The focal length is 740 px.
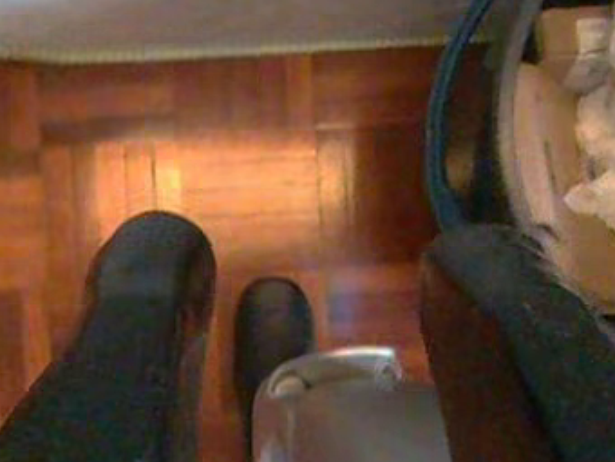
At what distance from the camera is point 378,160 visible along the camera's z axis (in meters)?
0.631

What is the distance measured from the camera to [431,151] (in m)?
0.448

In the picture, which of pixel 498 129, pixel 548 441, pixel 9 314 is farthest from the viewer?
pixel 9 314

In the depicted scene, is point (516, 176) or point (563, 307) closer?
point (563, 307)

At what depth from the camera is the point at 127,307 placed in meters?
0.075

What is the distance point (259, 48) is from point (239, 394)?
0.956ft

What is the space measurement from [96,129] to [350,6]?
0.239 m

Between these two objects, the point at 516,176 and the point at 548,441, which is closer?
the point at 548,441

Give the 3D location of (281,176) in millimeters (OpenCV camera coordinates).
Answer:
(-24, -46, 627)

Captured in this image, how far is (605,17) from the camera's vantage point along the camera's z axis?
467mm

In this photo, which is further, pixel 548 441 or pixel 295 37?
pixel 295 37

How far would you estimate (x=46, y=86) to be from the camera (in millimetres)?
607

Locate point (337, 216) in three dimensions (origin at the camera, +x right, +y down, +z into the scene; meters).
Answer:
(0.024, -0.012, 0.632)

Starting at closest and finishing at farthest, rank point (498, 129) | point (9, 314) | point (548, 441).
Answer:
point (548, 441) → point (498, 129) → point (9, 314)

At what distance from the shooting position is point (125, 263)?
0.085 metres

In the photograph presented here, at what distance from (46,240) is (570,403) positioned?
1.966ft

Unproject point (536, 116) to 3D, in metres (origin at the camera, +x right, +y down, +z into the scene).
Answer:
(0.143, -0.071, 0.464)

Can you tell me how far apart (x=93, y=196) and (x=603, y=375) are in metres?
0.587

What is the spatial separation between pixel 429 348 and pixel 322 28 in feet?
1.689

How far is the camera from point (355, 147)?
630 mm

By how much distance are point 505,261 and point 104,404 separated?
0.161 feet

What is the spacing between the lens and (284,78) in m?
0.625

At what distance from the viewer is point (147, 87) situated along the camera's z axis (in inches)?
24.24
